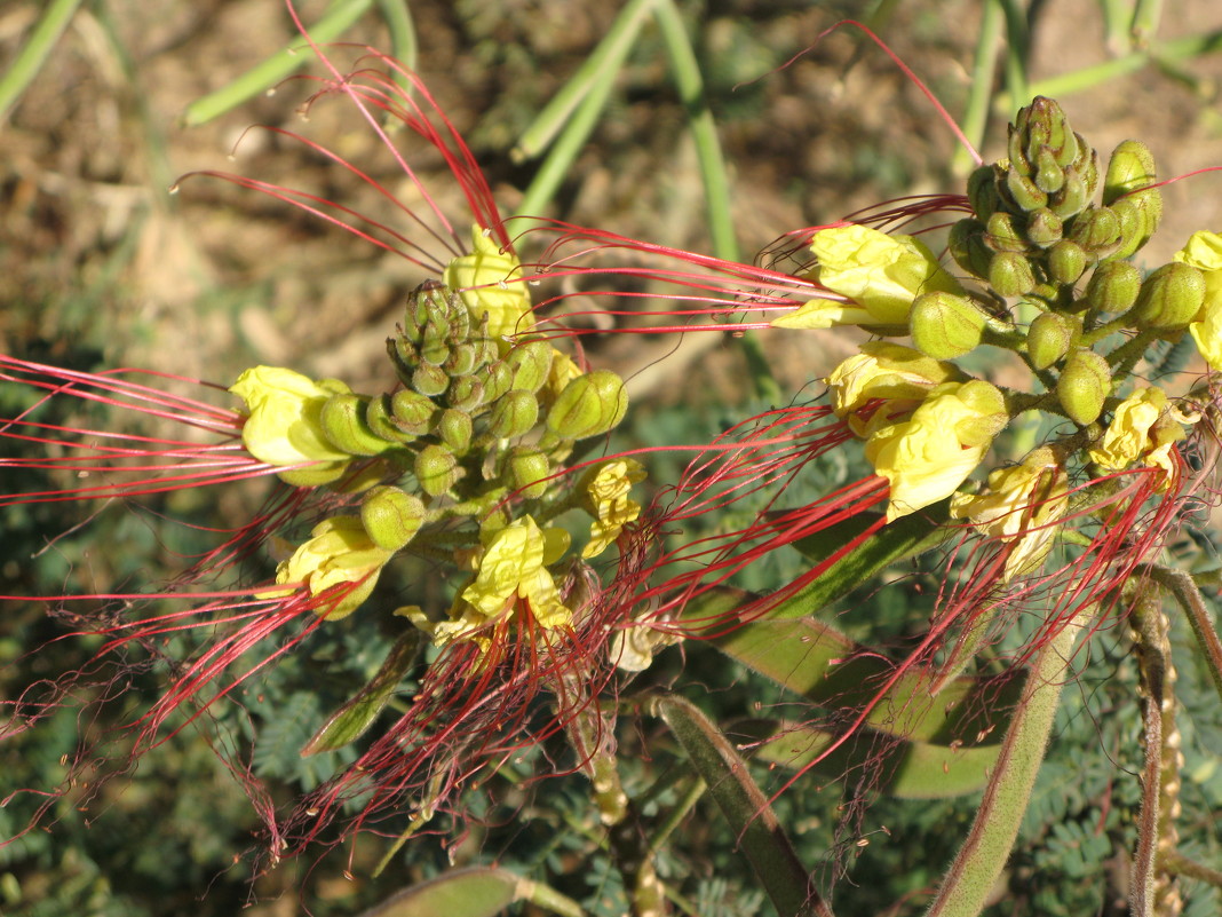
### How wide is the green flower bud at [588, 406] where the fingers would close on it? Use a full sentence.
The estimated width of the green flower bud at [588, 406] is 12 mm.

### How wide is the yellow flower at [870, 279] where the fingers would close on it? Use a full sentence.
The estimated width of the yellow flower at [870, 279] is 19 mm.

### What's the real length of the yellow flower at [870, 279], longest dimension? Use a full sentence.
End to end, the yellow flower at [870, 279] spans about 33 mm.

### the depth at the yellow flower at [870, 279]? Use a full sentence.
Measured from the camera, the yellow flower at [870, 279] is 315 mm away.

